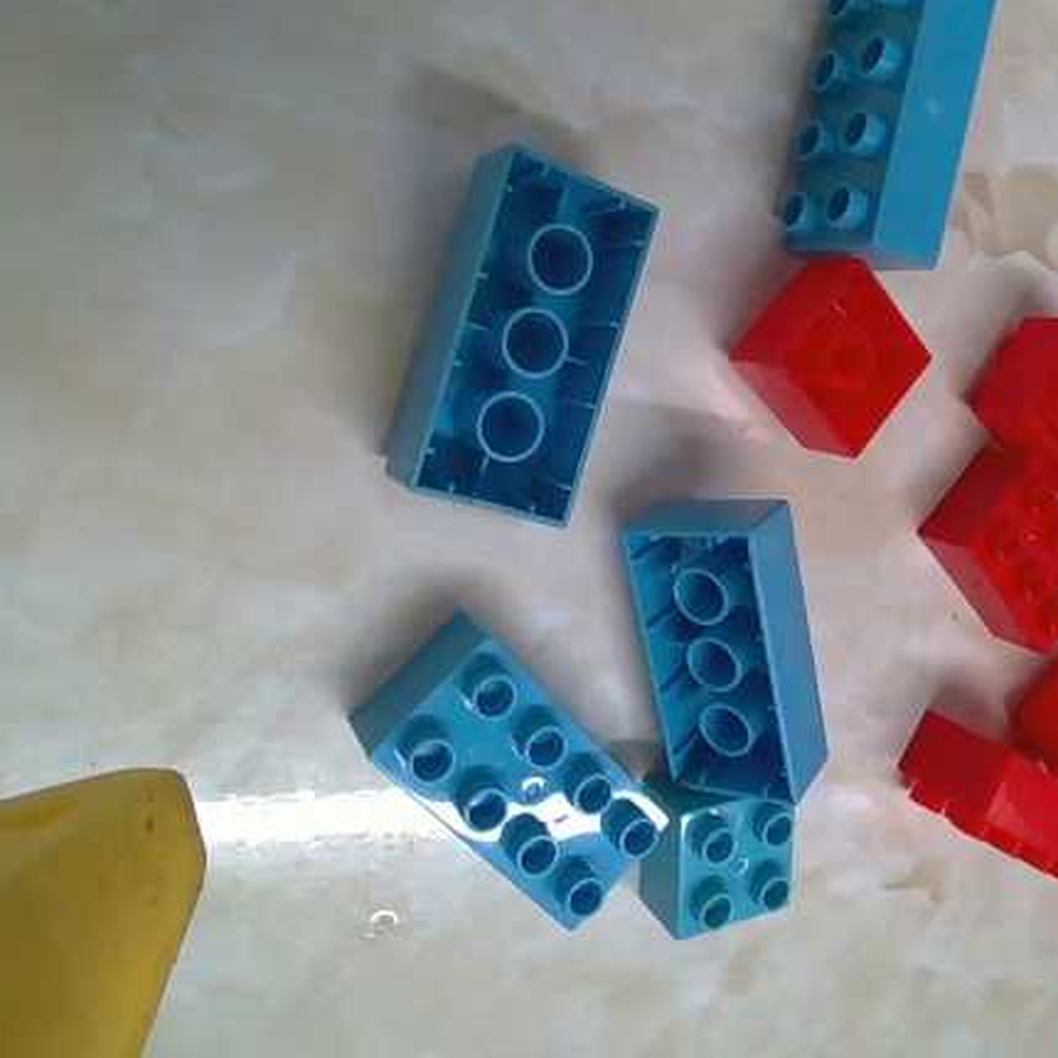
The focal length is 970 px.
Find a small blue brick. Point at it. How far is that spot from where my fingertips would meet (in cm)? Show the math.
Where the fingertips would meet: at (680, 828), depth ≈ 9.4 cm
Small blue brick: at (894, 79), depth ≈ 20.3 cm
Forward = object depth − fingertip depth = 20.3 − 9.4 = 10.9 cm
Right of the fingertips ≈ 4.6 cm
Down from the fingertips ≈ -11.7 cm
Distance = √(forward² + right² + down²) = √(10.9² + 4.6² + (-11.7)²) = 16.6 cm
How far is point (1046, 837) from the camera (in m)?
0.257
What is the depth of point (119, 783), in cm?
8.5
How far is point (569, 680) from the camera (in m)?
0.216
